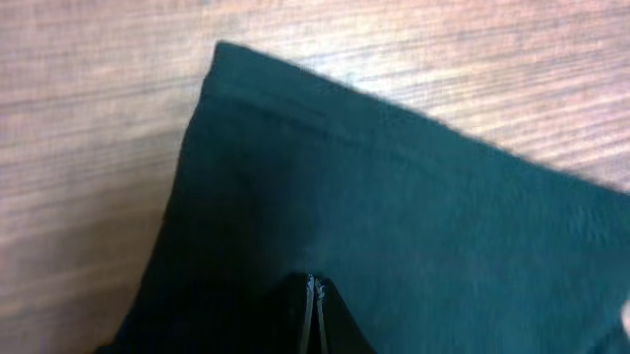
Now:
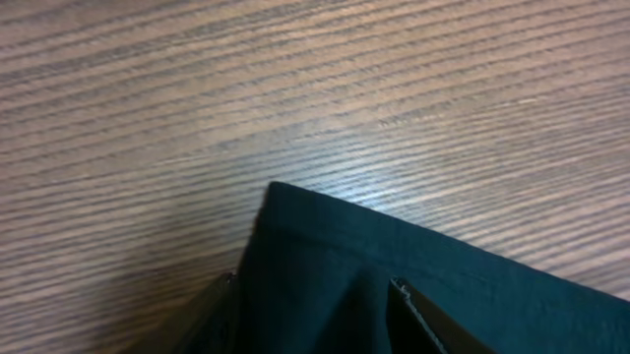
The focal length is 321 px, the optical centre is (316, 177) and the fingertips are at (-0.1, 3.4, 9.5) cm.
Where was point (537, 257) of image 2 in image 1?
[549, 144]
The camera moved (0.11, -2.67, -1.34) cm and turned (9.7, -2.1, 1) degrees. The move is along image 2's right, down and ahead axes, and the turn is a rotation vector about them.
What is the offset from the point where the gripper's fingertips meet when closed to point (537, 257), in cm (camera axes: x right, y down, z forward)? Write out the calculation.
In image 1: (549, 144)
Lens distortion: small
Corrected for the turn = (549, 144) rotated by (-9.7, 2.1, -1) degrees = (566, 194)
Parallax in y = 194 - 257 = -63 px
Pixels from centre = 194 - 177 = 17 px
Depth = (focal length × move down - pixels from centre × move ahead) / parallax = (321 × (-2.67) - 17 × (-1.34)) / (-63) = (-857.07 - (-22.78)) / (-63) = -834.29 / (-63) = 13.2 cm
Right of the camera = (x - centre x) × depth / focal length = (537 - 316) × 13.2 / 321 = 9.1 cm
Down from the camera = (y - centre y) × depth / focal length = (257 - 177) × 13.2 / 321 = 3.3 cm
Offset = (right, down, depth) - fingertips = (9.1, 3.3, 13.2) - (-0.1, 3.4, 9.5) = (9.2, -0.1, 3.7) cm
Would closing now pinch that exact spot? no
